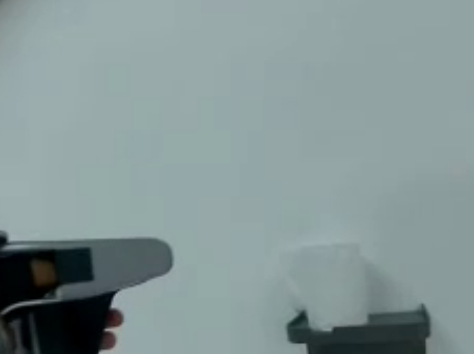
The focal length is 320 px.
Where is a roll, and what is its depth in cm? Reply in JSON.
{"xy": [328, 277], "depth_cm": 39.5}
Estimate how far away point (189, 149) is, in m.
0.564
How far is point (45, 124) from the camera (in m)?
0.771
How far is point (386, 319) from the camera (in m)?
0.378
